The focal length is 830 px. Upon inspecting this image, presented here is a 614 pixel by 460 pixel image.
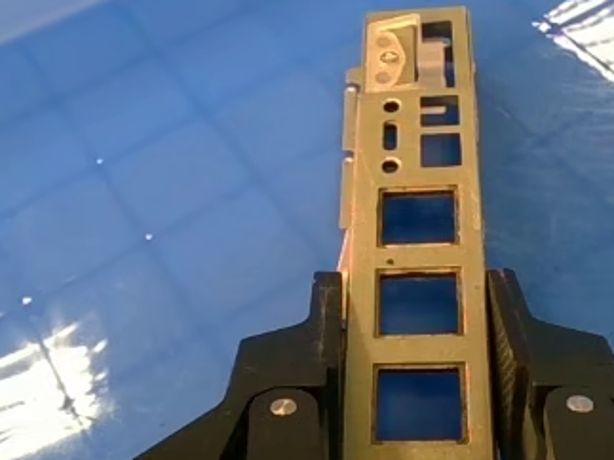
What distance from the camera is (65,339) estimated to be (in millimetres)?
198

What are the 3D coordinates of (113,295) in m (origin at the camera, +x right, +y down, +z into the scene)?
(-0.047, 0.016, 0.204)

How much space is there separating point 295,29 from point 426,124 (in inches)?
3.32

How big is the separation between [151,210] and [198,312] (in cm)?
3.7

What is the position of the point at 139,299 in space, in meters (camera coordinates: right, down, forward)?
(-0.040, 0.017, 0.203)

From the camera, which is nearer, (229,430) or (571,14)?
(229,430)

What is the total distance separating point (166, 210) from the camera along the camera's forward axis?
0.722ft

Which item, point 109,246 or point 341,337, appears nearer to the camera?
point 341,337

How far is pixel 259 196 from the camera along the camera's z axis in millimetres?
218

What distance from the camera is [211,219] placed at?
215 mm

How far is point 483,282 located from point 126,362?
0.278 feet

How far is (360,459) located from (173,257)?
8.8cm

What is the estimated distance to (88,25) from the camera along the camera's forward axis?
0.898 ft

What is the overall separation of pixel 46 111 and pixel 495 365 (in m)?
0.162

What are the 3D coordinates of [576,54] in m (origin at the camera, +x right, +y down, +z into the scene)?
(0.077, -0.050, 0.234)

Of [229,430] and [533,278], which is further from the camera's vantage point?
[533,278]

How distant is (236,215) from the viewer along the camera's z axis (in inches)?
8.48

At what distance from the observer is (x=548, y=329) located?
0.138 m

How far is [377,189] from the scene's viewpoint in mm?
177

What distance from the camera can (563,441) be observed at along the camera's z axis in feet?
0.349

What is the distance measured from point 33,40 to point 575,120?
0.169 metres
